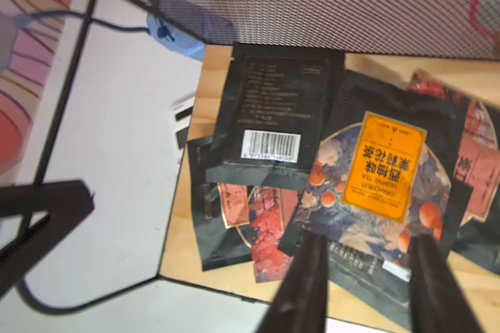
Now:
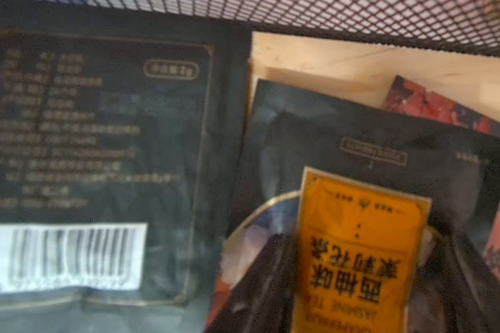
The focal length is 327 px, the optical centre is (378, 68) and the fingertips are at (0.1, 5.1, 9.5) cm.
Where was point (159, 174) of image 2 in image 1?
[305, 114]
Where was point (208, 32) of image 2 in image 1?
[326, 54]
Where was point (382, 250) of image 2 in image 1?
[402, 153]
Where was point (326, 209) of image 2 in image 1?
[375, 131]
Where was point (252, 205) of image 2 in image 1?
[337, 129]
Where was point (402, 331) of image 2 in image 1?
[408, 195]
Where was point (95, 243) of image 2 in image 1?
[280, 140]
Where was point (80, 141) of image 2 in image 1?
[275, 99]
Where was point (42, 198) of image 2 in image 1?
[262, 120]
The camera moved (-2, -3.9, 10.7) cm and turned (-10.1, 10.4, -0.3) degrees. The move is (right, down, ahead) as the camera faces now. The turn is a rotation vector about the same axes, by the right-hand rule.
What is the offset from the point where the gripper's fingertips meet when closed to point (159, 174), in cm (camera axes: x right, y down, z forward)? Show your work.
Same point in image 1: (305, 114)
Lens distortion: small
With the camera's turn undone = (305, 114) rotated by (10.1, -10.4, 0.3) degrees = (240, 56)
Shift in y = 56 - 174 = -118 px
Pixels from centre = 56 - 68 = -12 px
Depth = (focal length · move down - pixels from centre · move ahead) / shift = (327 · (-3.9) - (-12) · 10.7) / (-118) = (-1275.3 - (-128.4)) / (-118) = -1146.9 / (-118) = 9.7 cm
Right of the camera ≈ -6.5 cm
Down from the camera ≈ 3.0 cm
From the fingertips = (right, down, depth) - fingertips = (-6.5, 3.0, 9.7) - (0.1, 5.1, 9.5) = (-6.6, -2.1, 0.2) cm
Would closing now pinch that exact spot? no
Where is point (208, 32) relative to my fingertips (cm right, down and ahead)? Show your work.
Same point in image 1: (326, 54)
Lens distortion: small
With the camera's turn undone = (326, 54) rotated by (10.1, -10.4, 0.3) degrees = (261, -8)
Shift in x = 261 - 208 = 53 px
Pixels from centre = 261 - 378 = -117 px
Depth = (focal length · move right - pixels from centre · move ahead) / shift = (327 · (-2) - (-117) · 10.7) / 53 = (-654 - (-1251.9)) / 53 = 597.9 / 53 = 11.3 cm
Right of the camera = (x - centre x) · depth / focal length = (208 - 378) · 11.3 / 327 = -5.9 cm
Down from the camera = (y - centre y) · depth / focal length = (32 - 68) · 11.3 / 327 = -1.2 cm
From the fingertips = (right, down, depth) - fingertips = (-5.9, -1.2, 11.3) - (0.1, 5.1, 9.5) = (-6.0, -6.3, 1.8) cm
Would closing now pinch that exact spot? no
